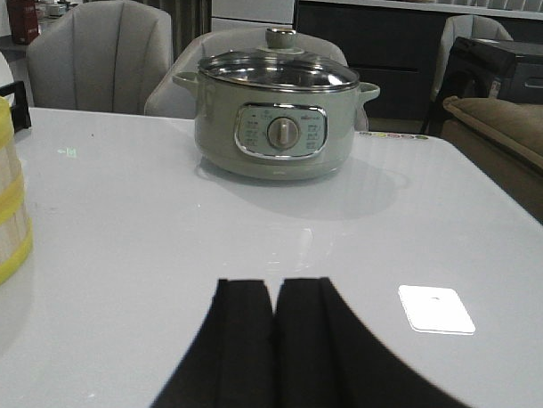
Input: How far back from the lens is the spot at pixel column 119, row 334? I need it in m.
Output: 0.345 m.
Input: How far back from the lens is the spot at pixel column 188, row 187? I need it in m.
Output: 0.589 m.
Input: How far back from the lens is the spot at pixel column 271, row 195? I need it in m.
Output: 0.586 m.
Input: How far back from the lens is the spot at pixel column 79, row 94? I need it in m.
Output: 1.485 m.
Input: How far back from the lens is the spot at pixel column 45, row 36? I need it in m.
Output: 1.387 m.
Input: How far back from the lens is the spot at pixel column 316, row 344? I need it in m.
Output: 0.094 m.
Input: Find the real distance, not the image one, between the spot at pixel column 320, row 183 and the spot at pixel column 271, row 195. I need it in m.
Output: 0.088 m.
